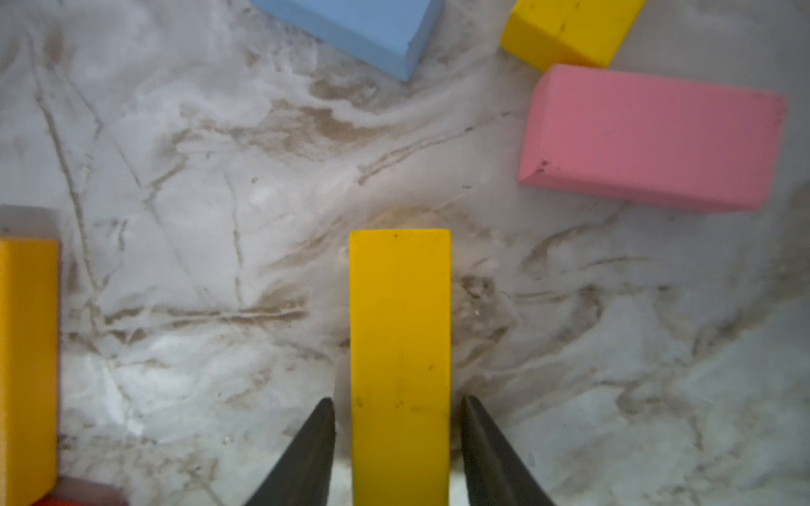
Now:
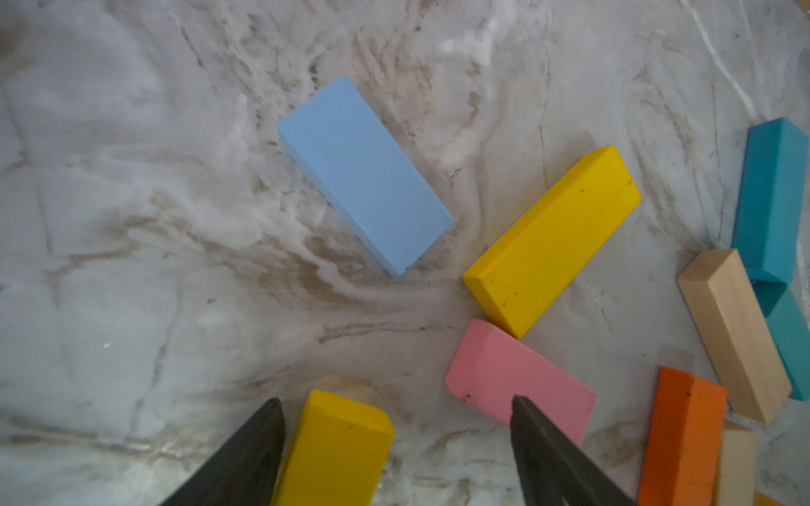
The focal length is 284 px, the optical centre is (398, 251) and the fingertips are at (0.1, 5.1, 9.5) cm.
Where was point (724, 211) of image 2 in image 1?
out of view
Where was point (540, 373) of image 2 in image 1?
[658, 96]
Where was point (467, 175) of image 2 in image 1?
out of view
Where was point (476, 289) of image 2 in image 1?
[518, 36]
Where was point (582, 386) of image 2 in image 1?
[749, 91]
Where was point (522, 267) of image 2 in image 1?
out of view
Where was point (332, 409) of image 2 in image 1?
[376, 231]
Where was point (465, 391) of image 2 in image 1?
[539, 161]
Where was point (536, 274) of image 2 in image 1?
out of view
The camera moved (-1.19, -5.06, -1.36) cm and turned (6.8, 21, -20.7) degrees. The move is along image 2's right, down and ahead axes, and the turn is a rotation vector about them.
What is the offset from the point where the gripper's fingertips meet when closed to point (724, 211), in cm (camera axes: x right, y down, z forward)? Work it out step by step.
In image 1: out of view, so can't triangulate
Estimated depth ≈ 17.1 cm
Right of the camera ≈ 19.6 cm
Down from the camera ≈ -2.2 cm
From the fingertips = (right, down, depth) − fingertips = (19.6, -2.2, 17.1) − (0.1, 5.1, 9.5) = (19.5, -7.3, 7.6) cm
Between the fingers? no
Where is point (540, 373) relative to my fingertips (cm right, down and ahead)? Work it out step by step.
In image 1: (658, 96)
Lens distortion: small, but non-square pixels can throw off triangulation
Estimated depth ≈ 11.1 cm
Right of the camera ≈ 5.5 cm
Down from the camera ≈ 4.5 cm
From the fingertips = (right, down, depth) − fingertips = (5.5, 4.5, 11.1) − (0.1, 5.1, 9.5) = (5.4, -0.6, 1.6) cm
Between the fingers? no
